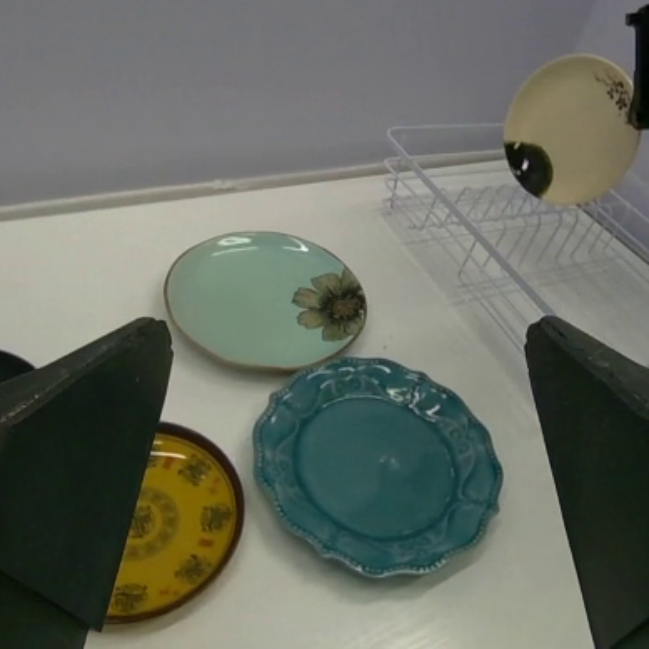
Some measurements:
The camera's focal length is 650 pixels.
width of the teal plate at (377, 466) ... 19.6cm
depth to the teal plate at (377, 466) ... 53.4cm
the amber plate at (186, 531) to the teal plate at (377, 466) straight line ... 15.7cm
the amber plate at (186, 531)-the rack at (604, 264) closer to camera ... The amber plate
